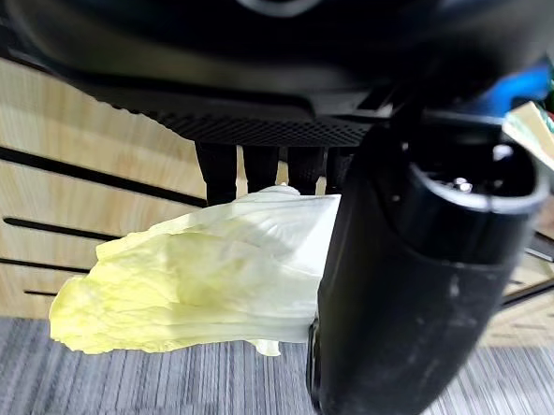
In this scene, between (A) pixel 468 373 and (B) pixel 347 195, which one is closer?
(B) pixel 347 195

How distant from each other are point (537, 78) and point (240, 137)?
7.0cm

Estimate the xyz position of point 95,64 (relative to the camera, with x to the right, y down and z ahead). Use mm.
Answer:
(-30, -24, 50)

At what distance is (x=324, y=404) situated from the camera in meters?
0.073

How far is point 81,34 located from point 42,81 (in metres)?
0.150

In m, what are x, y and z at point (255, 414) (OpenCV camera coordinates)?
(-0.049, 0.460, 0.618)

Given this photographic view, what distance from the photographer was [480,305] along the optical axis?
0.159ft

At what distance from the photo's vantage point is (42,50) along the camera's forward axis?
0.164 feet

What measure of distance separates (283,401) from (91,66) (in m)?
0.781

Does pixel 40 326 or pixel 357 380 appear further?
pixel 40 326

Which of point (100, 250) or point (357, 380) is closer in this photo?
point (357, 380)

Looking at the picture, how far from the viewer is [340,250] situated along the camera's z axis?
6.2cm

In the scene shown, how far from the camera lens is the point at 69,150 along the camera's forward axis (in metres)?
0.204

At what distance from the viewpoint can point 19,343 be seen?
1.655 ft

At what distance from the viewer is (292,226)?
12.2 centimetres

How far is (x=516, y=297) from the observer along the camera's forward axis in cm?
63.5
